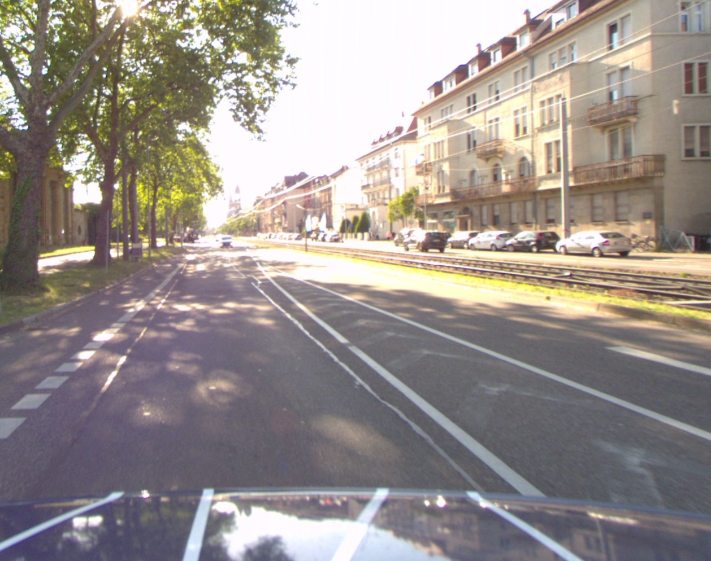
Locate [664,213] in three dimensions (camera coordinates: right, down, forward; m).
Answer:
(16.72, -4.19, 35.90)

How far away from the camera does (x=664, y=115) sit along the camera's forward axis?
116ft

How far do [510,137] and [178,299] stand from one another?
40296mm

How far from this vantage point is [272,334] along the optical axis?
8984 mm

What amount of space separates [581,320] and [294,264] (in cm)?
1793

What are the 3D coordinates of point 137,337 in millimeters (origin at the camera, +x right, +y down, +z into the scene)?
(-3857, 1043, 8474)

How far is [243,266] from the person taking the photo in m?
27.1

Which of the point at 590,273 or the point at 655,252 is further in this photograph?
the point at 655,252

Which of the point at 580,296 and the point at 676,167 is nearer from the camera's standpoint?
the point at 580,296

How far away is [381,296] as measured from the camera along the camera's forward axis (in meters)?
14.2

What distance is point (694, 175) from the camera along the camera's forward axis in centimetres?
3616

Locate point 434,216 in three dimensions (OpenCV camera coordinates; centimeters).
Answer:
(783, -758, 6372)

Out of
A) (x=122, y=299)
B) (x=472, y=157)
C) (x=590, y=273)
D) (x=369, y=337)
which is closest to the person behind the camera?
(x=369, y=337)

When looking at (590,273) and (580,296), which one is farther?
(590,273)

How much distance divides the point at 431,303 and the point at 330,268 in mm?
11567

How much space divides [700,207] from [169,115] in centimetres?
3388

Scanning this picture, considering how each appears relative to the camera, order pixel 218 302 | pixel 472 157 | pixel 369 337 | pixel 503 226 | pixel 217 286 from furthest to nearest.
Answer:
pixel 472 157 > pixel 503 226 > pixel 217 286 > pixel 218 302 > pixel 369 337

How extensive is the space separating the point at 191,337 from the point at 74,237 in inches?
2004

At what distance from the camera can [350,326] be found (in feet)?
32.5

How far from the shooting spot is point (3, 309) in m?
10.2

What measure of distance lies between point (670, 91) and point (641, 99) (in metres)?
1.29

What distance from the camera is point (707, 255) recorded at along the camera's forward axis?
3280 centimetres

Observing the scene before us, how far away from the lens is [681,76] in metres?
35.4
